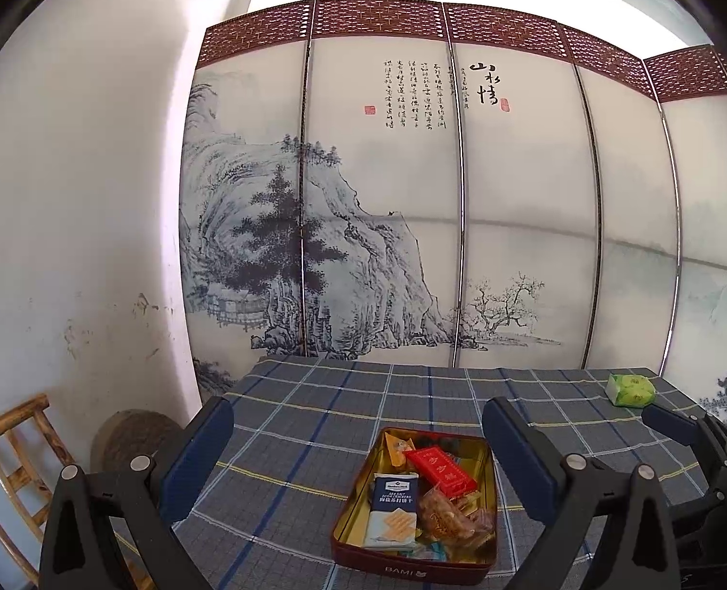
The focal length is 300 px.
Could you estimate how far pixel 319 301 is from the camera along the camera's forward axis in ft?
3.070

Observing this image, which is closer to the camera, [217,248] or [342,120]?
[342,120]

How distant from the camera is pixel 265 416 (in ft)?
1.761

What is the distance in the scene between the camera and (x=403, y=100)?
0.805 meters

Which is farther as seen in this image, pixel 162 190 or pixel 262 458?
pixel 162 190

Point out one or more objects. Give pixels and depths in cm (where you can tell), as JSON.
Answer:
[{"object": "wooden chair", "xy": [11, 416]}, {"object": "red packet", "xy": [440, 470], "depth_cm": 34.5}, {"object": "tin", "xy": [411, 571]}, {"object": "table", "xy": [312, 400], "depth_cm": 61.1}]

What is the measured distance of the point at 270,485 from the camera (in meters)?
0.349

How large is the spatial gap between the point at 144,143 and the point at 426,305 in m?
1.160

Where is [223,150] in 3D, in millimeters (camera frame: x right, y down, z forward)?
(-481, -511, 866)

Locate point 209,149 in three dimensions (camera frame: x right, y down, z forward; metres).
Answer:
(-0.544, -0.531, 0.867)

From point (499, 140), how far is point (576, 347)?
0.737 meters

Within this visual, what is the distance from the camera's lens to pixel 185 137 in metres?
0.864

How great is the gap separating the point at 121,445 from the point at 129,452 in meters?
0.045

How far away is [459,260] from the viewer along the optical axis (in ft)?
2.884

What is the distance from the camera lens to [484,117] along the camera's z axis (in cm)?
78.6

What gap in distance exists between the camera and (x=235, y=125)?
33.35 inches

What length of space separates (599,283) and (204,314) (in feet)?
4.610

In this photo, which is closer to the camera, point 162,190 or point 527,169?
point 527,169
